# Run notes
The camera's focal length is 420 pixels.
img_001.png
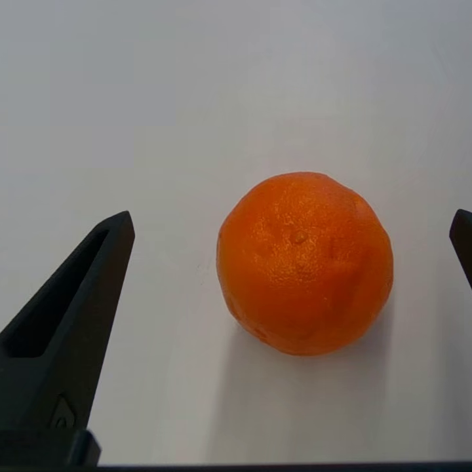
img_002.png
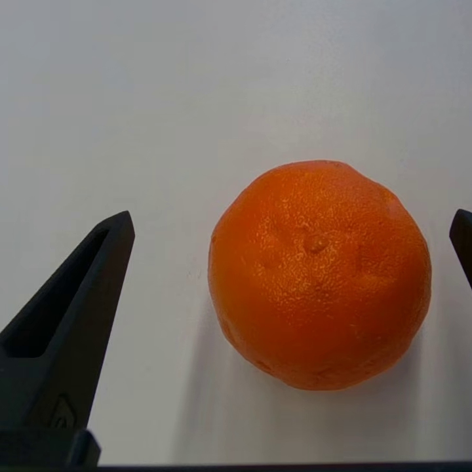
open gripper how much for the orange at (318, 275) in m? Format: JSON {"estimate_m": 0.068}
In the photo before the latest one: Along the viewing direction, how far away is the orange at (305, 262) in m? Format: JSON {"estimate_m": 0.148}
